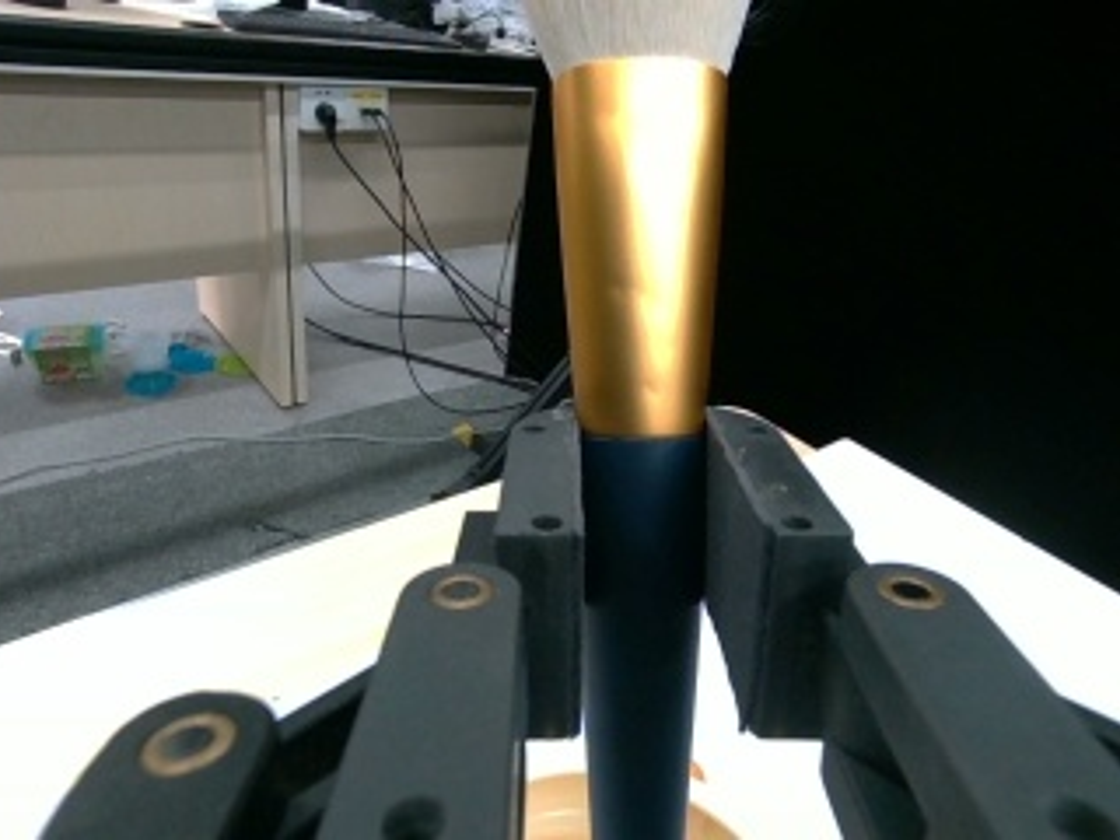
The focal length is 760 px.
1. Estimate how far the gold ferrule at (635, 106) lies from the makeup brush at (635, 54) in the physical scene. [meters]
0.007 m
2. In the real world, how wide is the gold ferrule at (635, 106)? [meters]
0.018 m
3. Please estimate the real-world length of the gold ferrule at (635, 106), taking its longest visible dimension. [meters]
0.043 m
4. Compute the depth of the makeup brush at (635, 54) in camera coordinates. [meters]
0.086 m
